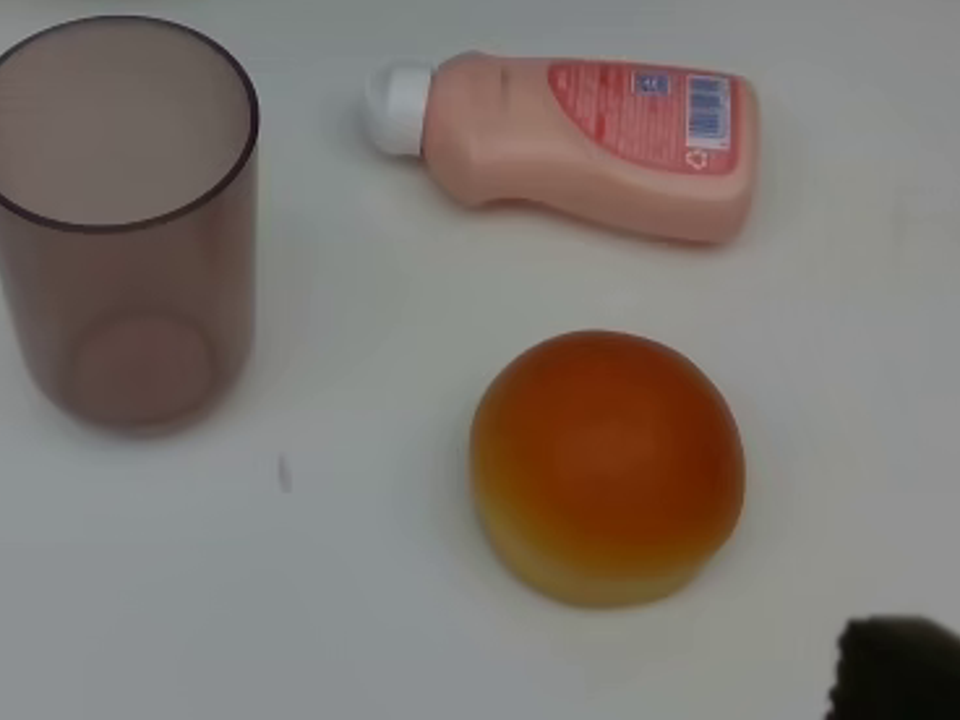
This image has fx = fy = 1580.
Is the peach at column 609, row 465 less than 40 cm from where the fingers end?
yep
